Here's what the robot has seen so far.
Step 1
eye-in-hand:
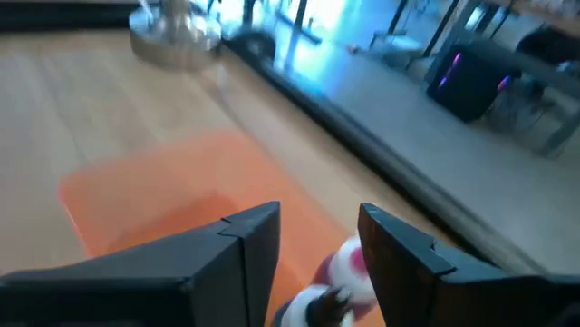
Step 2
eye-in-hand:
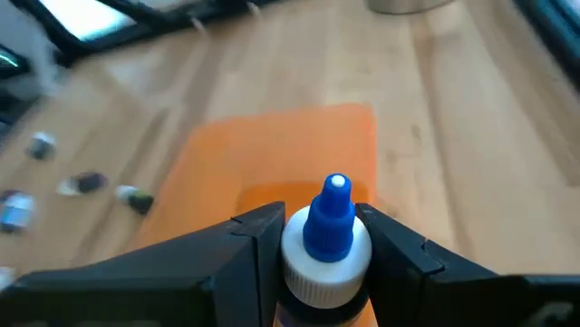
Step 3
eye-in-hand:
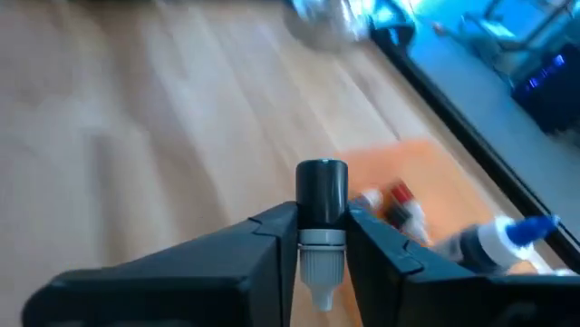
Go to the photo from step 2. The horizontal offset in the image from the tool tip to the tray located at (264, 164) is 1.5 inches left.
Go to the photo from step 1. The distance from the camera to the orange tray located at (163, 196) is 10.2 inches.
